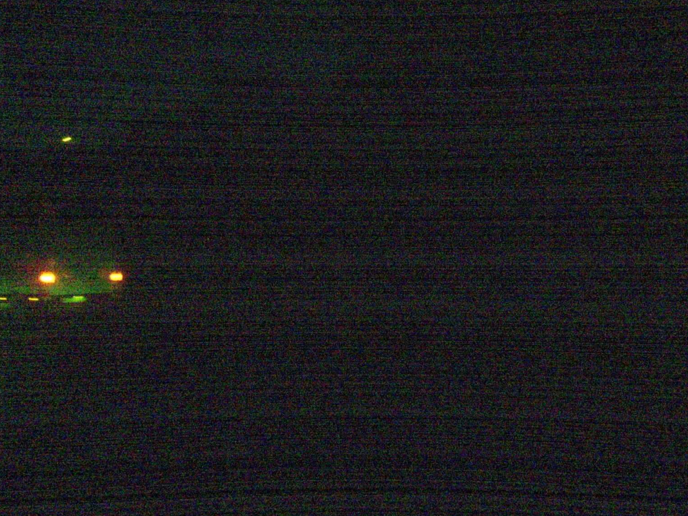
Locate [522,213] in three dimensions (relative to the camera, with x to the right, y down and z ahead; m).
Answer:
(6.67, -1.60, 16.24)

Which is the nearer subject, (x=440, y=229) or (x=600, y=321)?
(x=600, y=321)

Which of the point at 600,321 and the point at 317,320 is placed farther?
the point at 317,320

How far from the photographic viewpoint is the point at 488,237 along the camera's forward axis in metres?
17.6

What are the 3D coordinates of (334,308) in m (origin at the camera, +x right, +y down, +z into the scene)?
(-0.30, 1.61, 14.65)

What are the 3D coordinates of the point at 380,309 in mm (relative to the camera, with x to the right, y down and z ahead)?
(1147, 1540, 13792)

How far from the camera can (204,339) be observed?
969cm

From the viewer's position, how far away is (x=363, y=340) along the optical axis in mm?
9411

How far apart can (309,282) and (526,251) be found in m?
9.28

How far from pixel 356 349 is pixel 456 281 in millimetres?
9162

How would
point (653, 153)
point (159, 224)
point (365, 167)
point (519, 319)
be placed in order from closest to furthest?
1. point (519, 319)
2. point (653, 153)
3. point (365, 167)
4. point (159, 224)

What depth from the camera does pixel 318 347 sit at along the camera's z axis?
27.9 feet

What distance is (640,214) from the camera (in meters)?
13.3

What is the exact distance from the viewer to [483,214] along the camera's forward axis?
17.7m

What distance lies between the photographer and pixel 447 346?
27.8 feet

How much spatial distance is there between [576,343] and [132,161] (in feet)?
131

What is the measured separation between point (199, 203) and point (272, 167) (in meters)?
4.87

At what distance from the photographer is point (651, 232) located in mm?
13009

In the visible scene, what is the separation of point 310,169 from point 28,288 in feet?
56.1

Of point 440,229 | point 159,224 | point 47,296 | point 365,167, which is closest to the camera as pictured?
point 47,296

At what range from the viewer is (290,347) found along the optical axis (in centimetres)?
866

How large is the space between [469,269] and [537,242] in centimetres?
268
